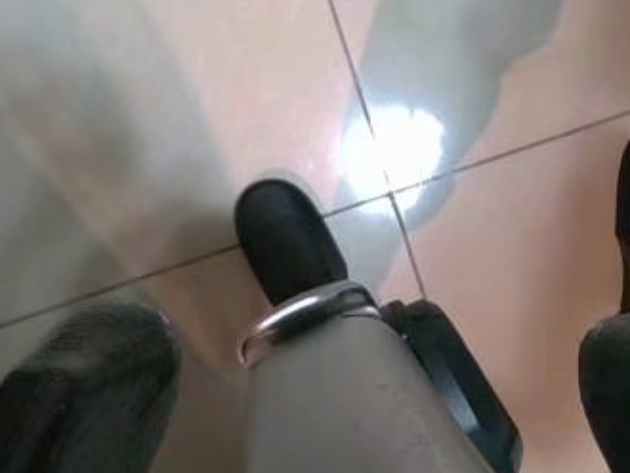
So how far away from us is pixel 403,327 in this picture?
It's about 11.4 inches away.
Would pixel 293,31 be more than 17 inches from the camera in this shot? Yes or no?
yes
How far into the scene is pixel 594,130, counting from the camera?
24.8 inches from the camera.
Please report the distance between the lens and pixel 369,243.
25.2 inches from the camera.
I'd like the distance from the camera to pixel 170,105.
Estimated at 23.4 inches.
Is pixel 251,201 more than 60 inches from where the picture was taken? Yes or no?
no
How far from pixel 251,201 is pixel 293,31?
5.4 inches
